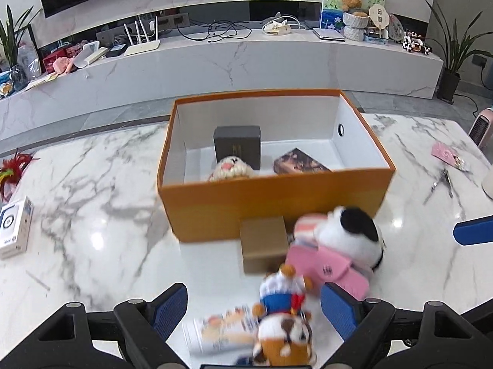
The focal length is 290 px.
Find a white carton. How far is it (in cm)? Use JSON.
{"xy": [13, 212], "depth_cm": 40.4}
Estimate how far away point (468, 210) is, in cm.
43.2
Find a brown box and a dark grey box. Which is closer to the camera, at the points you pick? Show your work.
Brown box: at (263, 236), depth ≈ 35.4 cm
Dark grey box: at (240, 142), depth ≈ 43.8 cm
Compare the depths: 35.4 < 43.8
Answer: brown box
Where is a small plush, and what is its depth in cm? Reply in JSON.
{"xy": [284, 336], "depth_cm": 26.3}
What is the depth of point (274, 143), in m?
0.531
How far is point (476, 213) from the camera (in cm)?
42.9
